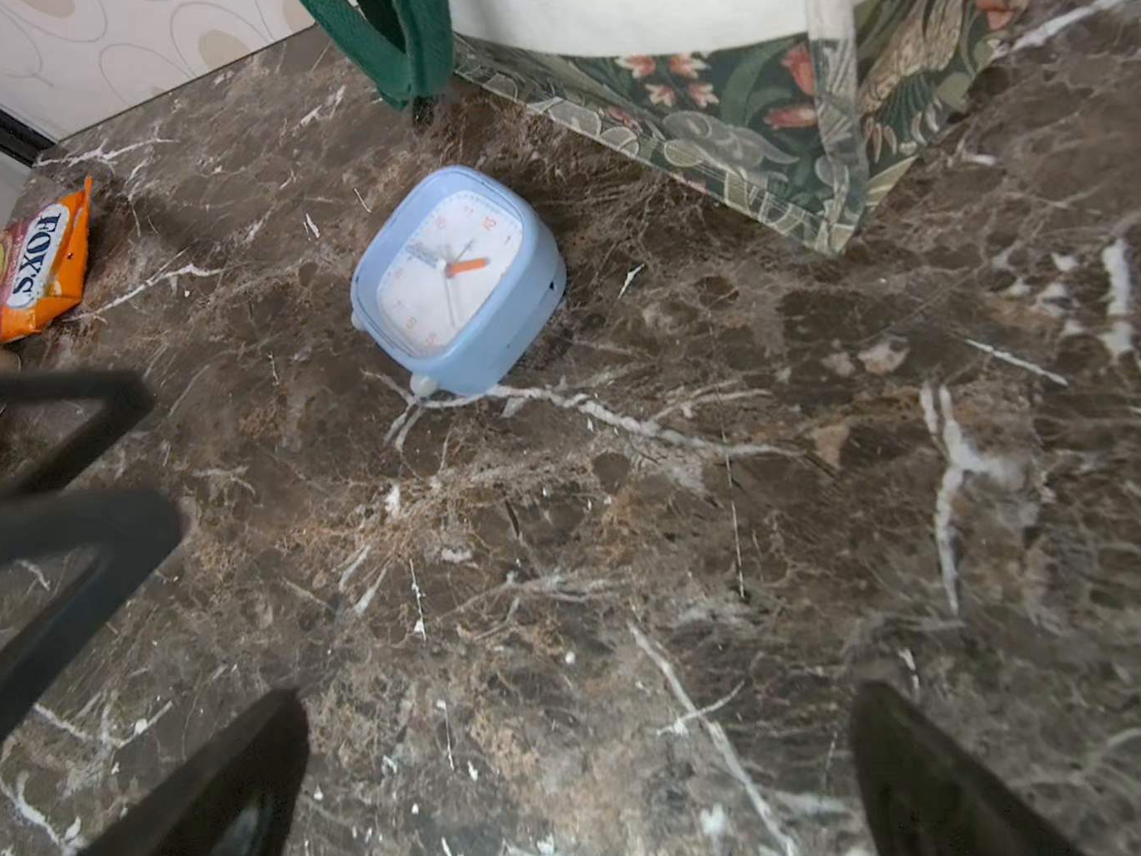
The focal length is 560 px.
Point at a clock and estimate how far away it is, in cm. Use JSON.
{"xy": [459, 284], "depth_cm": 26.0}
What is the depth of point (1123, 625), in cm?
15.9
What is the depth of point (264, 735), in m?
0.08
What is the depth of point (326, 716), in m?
0.25
